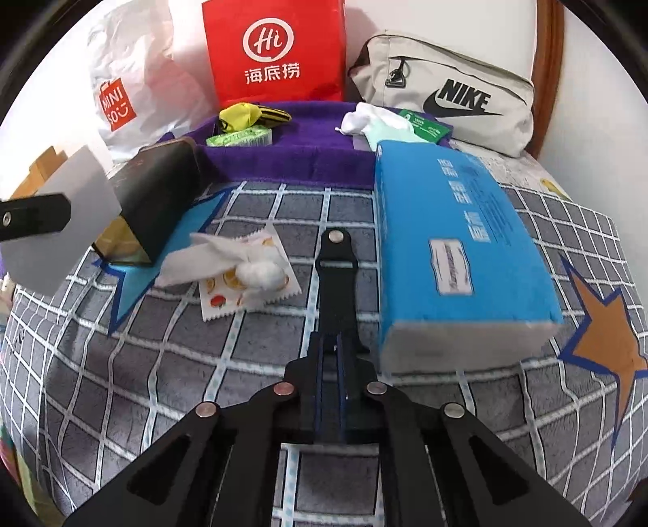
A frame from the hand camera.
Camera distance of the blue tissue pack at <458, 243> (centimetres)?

9.5 cm

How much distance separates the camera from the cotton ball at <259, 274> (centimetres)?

13.4 cm

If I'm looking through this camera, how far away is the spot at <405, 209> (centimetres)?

11.5 cm

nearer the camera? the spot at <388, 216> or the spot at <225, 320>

the spot at <388, 216>

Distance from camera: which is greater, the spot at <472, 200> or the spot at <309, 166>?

the spot at <309, 166>

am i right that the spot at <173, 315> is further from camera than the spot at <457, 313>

yes

